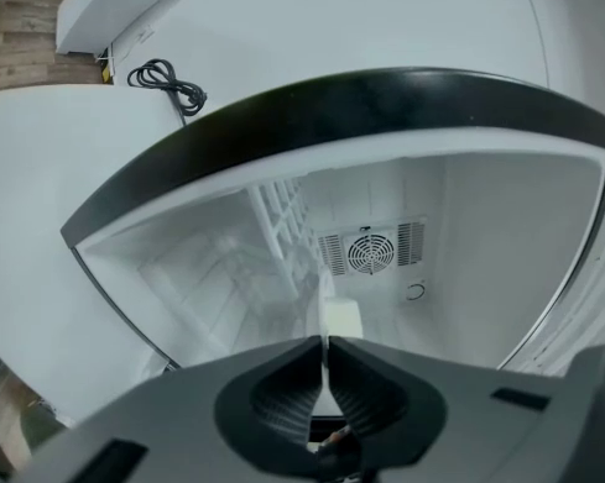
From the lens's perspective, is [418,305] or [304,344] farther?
[418,305]

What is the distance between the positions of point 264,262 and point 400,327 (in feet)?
1.018

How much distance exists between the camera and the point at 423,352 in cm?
27.4

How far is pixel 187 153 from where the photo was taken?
0.210 ft

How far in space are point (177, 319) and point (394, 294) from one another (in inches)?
14.87

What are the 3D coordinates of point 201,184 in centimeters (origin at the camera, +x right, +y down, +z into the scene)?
(-4.1, -2.3, 7.0)

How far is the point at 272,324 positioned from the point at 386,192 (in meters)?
0.371

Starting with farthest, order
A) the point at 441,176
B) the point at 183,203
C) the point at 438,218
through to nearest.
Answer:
the point at 438,218
the point at 441,176
the point at 183,203

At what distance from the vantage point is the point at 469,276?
0.203 metres

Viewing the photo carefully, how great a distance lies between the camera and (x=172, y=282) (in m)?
0.208

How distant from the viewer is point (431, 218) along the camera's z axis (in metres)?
0.262

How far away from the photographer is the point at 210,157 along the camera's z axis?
64 millimetres

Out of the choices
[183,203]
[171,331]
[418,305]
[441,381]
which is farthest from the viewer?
[418,305]

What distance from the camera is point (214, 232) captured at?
0.304 m

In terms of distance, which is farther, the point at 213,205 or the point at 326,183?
the point at 213,205

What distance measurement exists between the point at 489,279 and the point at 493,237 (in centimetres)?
5.6

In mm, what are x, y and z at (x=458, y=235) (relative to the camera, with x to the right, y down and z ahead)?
(229, -10, 221)

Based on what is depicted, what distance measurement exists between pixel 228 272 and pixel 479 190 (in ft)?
1.290

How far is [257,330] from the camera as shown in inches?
14.59

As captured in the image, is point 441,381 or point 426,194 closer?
point 441,381

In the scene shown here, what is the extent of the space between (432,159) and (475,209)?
0.314 feet

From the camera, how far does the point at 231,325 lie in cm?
29.9

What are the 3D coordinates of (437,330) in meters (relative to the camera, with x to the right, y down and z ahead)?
(0.269, 0.183, 0.298)
